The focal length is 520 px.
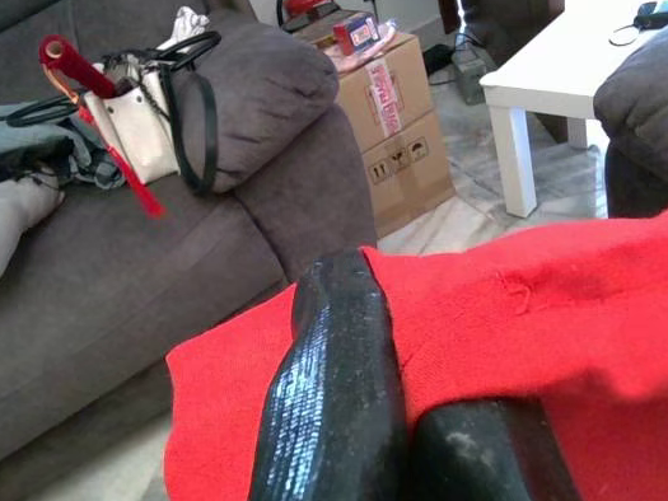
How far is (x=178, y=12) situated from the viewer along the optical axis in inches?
42.44

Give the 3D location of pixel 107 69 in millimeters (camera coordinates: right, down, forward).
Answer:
(-414, -331, 944)

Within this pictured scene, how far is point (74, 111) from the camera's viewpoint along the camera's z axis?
2.927ft

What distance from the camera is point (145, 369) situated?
89.1cm

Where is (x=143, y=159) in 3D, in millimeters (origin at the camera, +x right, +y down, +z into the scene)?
(-317, -151, 864)

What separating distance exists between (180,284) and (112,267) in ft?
0.34

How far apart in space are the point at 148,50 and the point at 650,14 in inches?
36.82

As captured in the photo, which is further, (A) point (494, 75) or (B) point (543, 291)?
(A) point (494, 75)

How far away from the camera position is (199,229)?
0.81 metres

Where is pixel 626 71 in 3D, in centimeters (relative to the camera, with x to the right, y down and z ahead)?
(28.2, -17.3, 48.5)

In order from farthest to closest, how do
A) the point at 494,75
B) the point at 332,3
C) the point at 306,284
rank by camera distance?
the point at 332,3, the point at 494,75, the point at 306,284

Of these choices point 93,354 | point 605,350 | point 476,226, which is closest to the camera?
point 605,350

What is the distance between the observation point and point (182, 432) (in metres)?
0.10

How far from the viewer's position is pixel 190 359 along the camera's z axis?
11.4cm

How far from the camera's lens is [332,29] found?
3.550 ft

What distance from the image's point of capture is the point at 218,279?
0.83 meters

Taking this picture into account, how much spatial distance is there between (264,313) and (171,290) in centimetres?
73.0

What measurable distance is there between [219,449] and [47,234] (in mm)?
877

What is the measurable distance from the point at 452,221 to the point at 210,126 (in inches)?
24.83

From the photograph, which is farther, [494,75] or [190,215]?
[494,75]

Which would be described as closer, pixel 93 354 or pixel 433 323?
pixel 433 323

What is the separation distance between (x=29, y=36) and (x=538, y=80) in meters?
0.99

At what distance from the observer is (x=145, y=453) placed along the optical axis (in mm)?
1002
